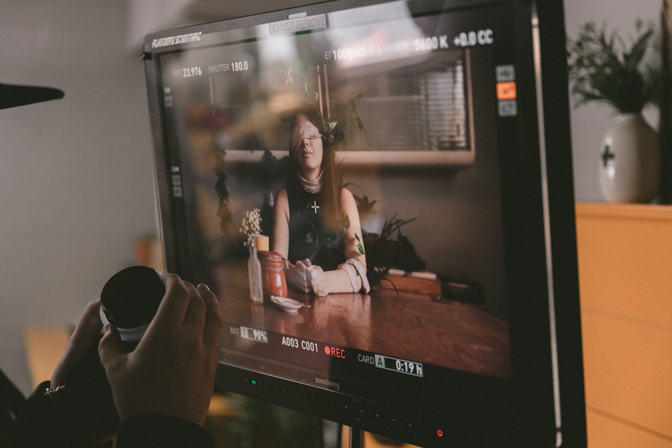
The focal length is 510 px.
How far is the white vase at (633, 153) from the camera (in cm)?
165.1
